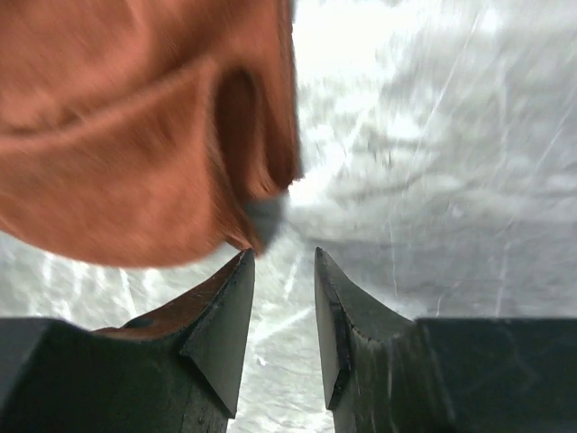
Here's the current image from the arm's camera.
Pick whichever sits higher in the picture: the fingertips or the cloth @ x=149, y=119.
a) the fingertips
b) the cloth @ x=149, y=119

b

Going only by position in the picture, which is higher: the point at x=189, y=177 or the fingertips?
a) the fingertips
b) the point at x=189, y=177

b

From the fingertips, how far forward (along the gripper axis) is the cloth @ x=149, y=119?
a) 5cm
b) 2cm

a

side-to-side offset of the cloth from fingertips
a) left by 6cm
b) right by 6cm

a

